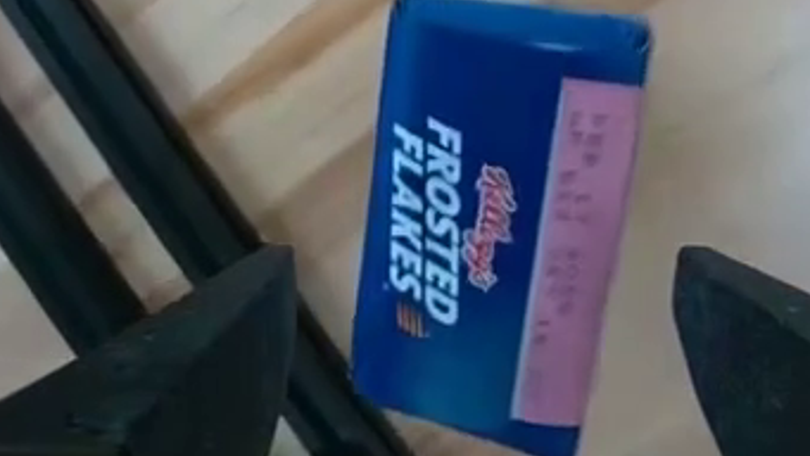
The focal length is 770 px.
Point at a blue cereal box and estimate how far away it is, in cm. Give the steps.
Pixel: (514, 77)
Edge pixels: (470, 431), (523, 5)
Apparent size = √((523 - 470)² + (431 - 5)²) = 429 px
Actual size ≈ 7.3 cm
Distance from the camera = focal length · actual size / apparent size = 770 · 7.3 / 429 = 13.1 cm
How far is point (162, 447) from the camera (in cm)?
6.5
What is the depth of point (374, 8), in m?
0.26
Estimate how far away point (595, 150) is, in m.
0.12
